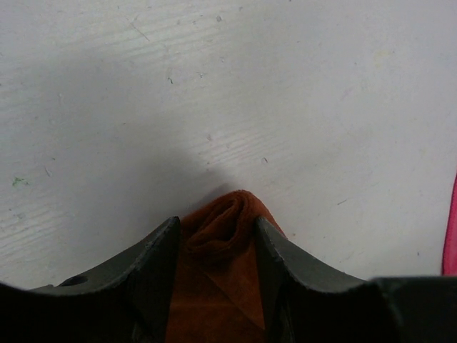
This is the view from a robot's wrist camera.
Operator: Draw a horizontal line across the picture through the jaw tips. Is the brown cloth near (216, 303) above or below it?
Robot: Below.
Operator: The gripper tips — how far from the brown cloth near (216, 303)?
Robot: 0.070 m.
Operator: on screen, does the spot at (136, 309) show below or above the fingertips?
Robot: Below.
